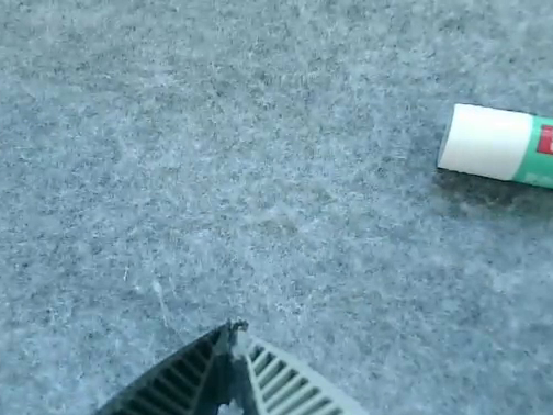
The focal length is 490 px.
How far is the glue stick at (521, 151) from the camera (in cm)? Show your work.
Physical size ≈ 2.1 cm
Edges: (517, 181), (528, 114)
Size in the image = √((528 − 517)² + (181 − 114)²) = 68 px
Depth = focal length × physical size / size in the image = 490 × 2.1 / 68 = 15.1 cm
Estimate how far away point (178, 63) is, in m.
0.193
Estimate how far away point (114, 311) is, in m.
0.166
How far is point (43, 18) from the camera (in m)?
0.209
